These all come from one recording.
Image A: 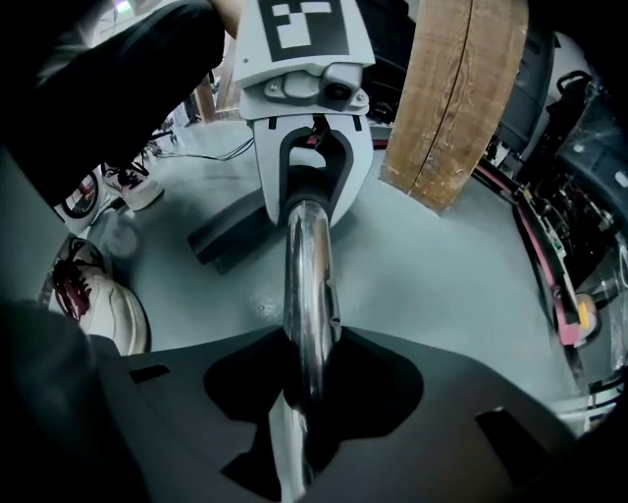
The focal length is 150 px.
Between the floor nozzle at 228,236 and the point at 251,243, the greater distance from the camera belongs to the point at 251,243.
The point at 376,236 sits 19.9 cm from the camera.
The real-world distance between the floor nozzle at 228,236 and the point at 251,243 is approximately 5.0 cm.
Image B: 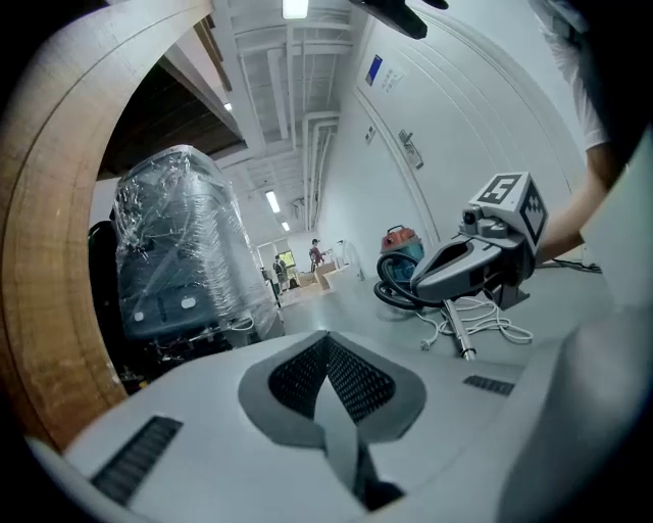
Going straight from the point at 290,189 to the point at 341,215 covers 176.7 cm.
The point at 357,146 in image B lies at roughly 164.2 cm from the camera.
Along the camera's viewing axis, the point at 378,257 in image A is 17.9 cm out.
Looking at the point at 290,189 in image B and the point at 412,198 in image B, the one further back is the point at 290,189 in image B.
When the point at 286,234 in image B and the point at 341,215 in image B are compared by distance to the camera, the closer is the point at 341,215 in image B.
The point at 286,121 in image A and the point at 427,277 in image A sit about 22.8 cm from each other.
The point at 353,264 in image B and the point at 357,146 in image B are 210.3 cm apart.
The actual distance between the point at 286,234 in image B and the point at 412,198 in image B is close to 441.0 cm.
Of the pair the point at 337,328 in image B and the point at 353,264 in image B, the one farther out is the point at 353,264 in image B.
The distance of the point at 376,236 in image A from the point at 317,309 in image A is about 15.3 cm.
